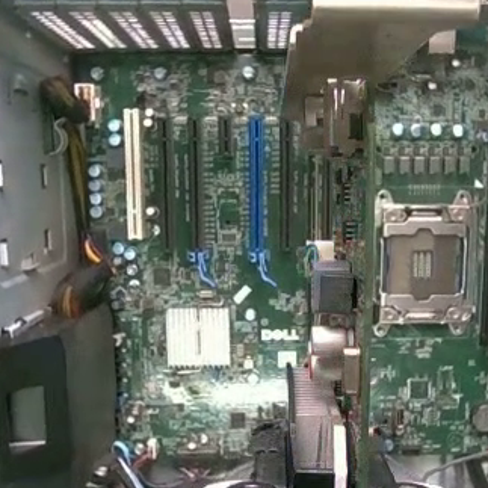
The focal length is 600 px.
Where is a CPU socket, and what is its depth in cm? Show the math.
Position in the image: (426, 278)
Endpoints: (425, 323), (426, 205)
Apparent size = sqrt((426 - 425)^2 + (323 - 205)^2) = 118 px
Physical size ≈ 8.3 cm
Distance from the camera = focal length * physical size / apparent size = 600 * 8.3 / 118 = 42.2 cm
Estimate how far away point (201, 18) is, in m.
0.31
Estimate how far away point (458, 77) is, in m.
0.40
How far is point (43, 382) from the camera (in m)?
0.30
